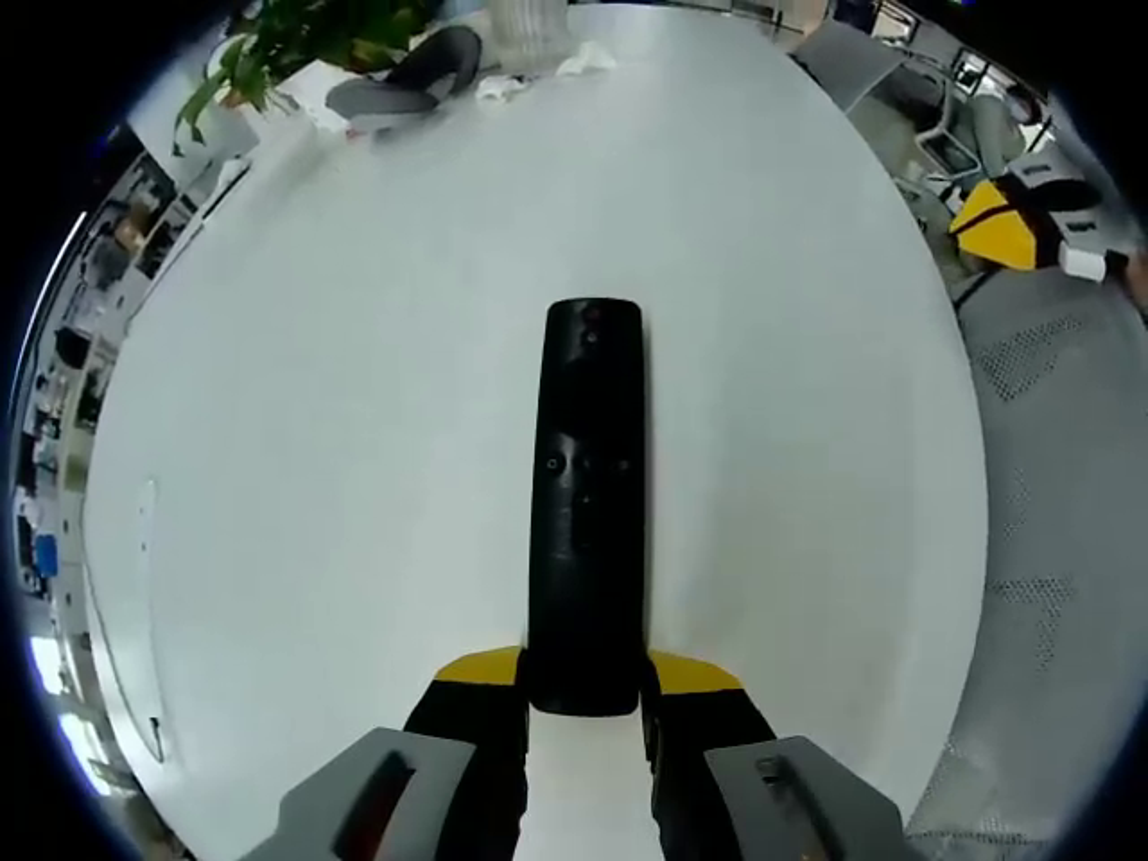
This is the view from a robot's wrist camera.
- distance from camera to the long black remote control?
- 11 cm
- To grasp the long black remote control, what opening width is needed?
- 4 cm
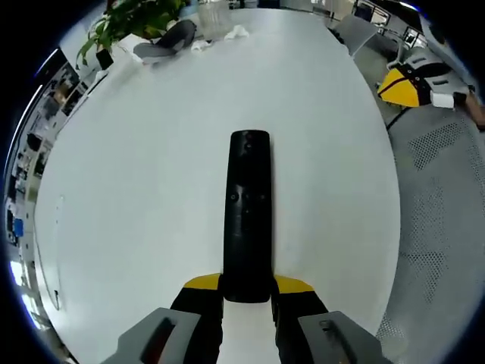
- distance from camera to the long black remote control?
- 11 cm
